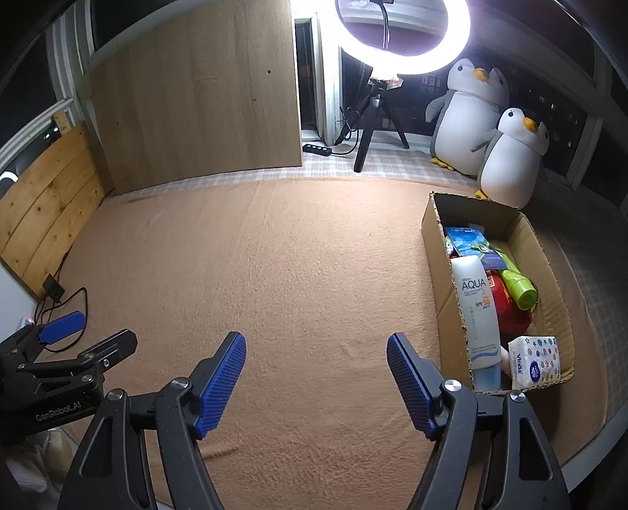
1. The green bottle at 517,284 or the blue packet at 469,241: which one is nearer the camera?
the green bottle
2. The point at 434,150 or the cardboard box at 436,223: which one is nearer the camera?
the cardboard box at 436,223
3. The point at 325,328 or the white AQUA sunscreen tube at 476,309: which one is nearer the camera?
the white AQUA sunscreen tube at 476,309
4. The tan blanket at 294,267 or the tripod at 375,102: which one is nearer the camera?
the tan blanket
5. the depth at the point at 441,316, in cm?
23.8 cm
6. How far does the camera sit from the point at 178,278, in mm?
313 mm
